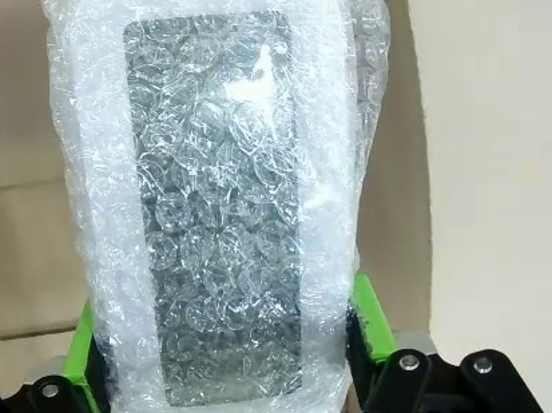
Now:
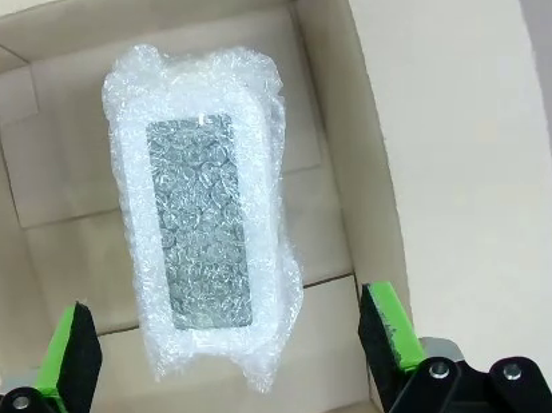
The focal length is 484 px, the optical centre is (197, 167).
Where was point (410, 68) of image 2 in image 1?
[462, 29]
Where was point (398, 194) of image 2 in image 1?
[433, 189]
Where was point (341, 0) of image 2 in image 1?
out of view
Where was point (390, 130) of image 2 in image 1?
[432, 105]
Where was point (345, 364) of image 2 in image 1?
hidden
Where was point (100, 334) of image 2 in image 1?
[31, 333]
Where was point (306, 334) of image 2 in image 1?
hidden
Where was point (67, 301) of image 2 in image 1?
out of view
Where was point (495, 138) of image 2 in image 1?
[543, 128]
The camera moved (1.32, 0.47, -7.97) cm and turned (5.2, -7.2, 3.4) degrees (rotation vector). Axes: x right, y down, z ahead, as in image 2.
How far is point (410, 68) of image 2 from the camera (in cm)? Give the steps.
Match in image 1: (462, 29)
Lens distortion: too large to triangulate
Depth ~ 25.2 cm
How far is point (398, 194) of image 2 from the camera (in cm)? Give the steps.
Match in image 1: (433, 189)
Lens distortion: too large to triangulate
Depth ~ 25.8 cm
